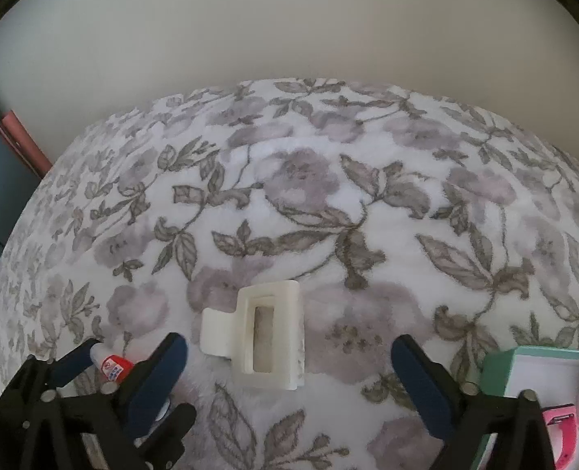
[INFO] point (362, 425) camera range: 97 mm
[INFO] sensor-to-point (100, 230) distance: 215 mm
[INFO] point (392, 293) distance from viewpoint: 131 mm
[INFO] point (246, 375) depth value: 103 mm
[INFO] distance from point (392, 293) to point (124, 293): 194 mm
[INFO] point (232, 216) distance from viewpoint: 183 mm
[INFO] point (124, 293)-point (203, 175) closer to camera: Point (124, 293)
